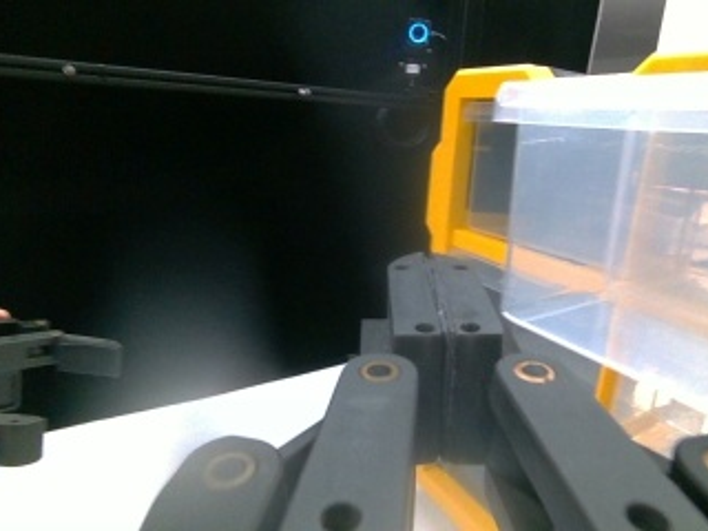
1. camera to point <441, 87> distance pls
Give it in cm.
Somewhere near 156.8 centimetres.
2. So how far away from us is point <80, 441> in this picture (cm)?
Looks like 43.1 centimetres.
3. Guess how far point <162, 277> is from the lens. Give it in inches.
About 48.1 inches.
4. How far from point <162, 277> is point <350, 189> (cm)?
About 58.8 centimetres apart.
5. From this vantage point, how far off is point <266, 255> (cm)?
Around 136.0 centimetres.
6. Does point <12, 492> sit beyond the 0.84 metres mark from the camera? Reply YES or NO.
NO.
